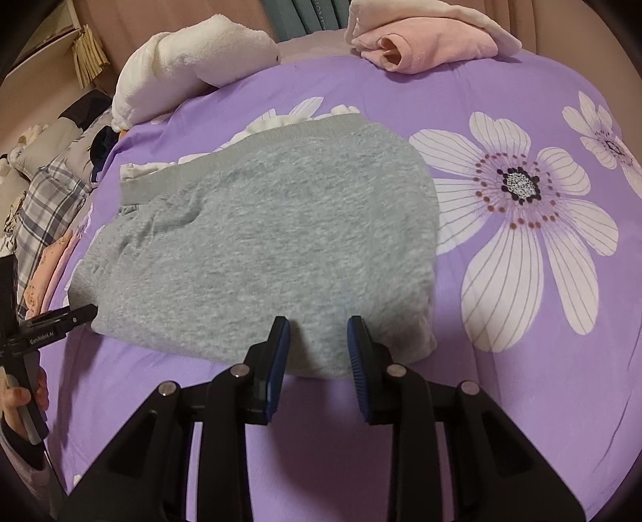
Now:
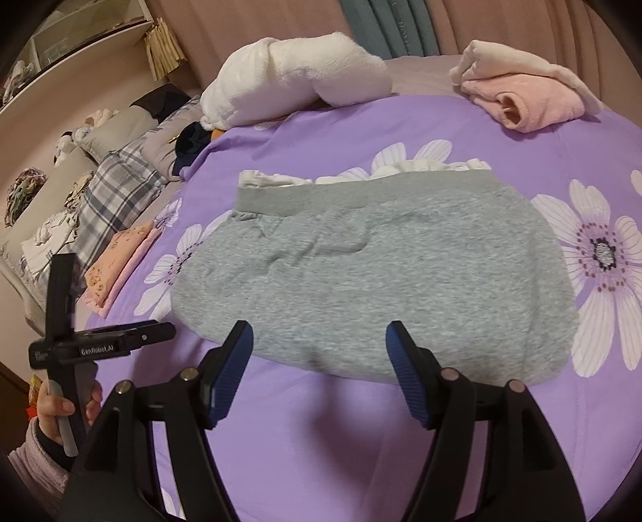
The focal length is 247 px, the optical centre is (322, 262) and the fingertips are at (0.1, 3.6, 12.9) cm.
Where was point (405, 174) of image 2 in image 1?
[254, 136]
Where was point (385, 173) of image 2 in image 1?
[237, 139]
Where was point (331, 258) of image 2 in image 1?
[167, 234]
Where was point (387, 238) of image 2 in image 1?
[218, 203]
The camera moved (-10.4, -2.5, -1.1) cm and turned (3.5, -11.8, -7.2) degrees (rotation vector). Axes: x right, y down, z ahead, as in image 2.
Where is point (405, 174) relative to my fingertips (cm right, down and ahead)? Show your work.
In image 1: (254, 136)
Lens distortion: too large to triangulate
Depth ≈ 26.6 cm
Right of the camera ≈ 9.8 cm
Down from the camera ≈ -10.4 cm
From the fingertips = (right, down, depth) − fingertips = (9.8, -10.4, 26.6) − (0.1, 3.6, 12.9) = (9.7, -14.0, 13.7) cm
Is that point where the fingertips would close? no
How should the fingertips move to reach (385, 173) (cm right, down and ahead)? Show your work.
In image 1: (237, 139)
Lens distortion: too large to triangulate
Depth ≈ 28.6 cm
Right of the camera ≈ 7.9 cm
Down from the camera ≈ -11.2 cm
From the fingertips = (right, down, depth) − fingertips = (7.9, -11.2, 28.6) − (0.1, 3.6, 12.9) = (7.8, -14.8, 15.7) cm
Is that point where the fingertips would close? no
